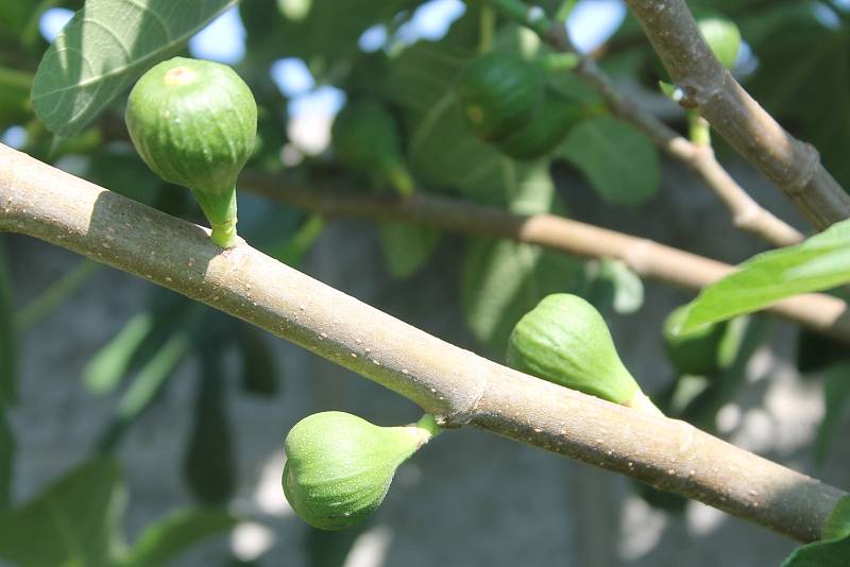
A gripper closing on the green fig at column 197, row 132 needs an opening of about 2.8 centimeters.
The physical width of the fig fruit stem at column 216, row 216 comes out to 0.7 centimeters.
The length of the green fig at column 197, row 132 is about 4.3 centimeters.
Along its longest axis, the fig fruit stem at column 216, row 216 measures 1.3 centimeters.
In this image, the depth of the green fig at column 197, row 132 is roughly 35.1 centimeters.
